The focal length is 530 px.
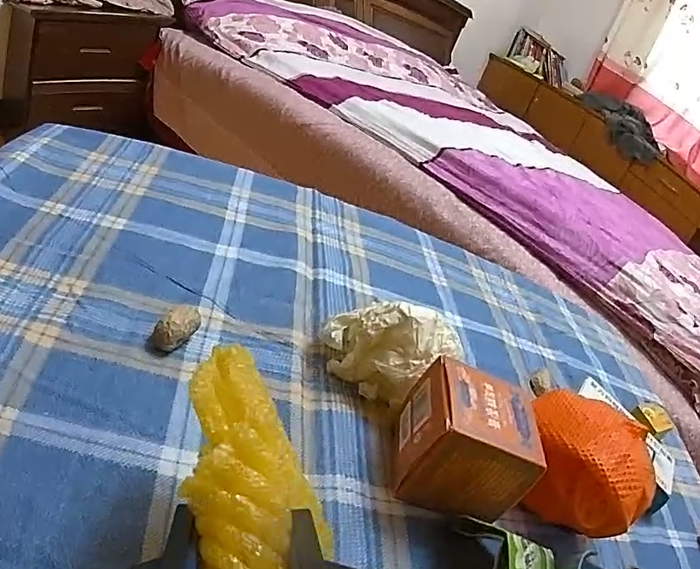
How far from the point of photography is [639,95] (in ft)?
9.690

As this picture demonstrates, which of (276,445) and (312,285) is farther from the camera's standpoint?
(312,285)

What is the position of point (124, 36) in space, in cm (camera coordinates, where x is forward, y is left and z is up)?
(137.9, 63.4, 79.6)

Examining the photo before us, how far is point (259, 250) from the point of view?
0.310 metres

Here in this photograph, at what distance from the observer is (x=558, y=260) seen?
869 mm

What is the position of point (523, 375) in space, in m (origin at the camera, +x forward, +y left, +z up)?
(0.327, -0.114, -0.055)

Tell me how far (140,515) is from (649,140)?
3484mm

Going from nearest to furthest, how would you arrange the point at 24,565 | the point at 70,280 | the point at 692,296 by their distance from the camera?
the point at 24,565, the point at 70,280, the point at 692,296

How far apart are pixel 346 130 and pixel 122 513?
3.434 ft

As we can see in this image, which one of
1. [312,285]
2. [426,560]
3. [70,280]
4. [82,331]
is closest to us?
[426,560]

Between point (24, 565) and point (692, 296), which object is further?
point (692, 296)

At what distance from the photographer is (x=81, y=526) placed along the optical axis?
5.19 inches

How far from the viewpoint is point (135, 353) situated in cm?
20.2

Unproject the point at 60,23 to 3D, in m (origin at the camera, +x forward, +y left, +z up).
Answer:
(1.210, 0.766, 0.800)

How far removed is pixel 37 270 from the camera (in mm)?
218

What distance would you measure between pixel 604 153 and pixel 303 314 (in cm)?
318.2

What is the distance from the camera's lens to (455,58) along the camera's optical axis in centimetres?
308.8

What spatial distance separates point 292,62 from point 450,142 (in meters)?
0.529

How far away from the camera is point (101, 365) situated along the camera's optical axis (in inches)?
7.45

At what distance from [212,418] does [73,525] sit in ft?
0.212

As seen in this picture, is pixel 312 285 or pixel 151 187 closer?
pixel 312 285

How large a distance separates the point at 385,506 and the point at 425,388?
0.164ft

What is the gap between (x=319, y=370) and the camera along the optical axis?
0.241 metres
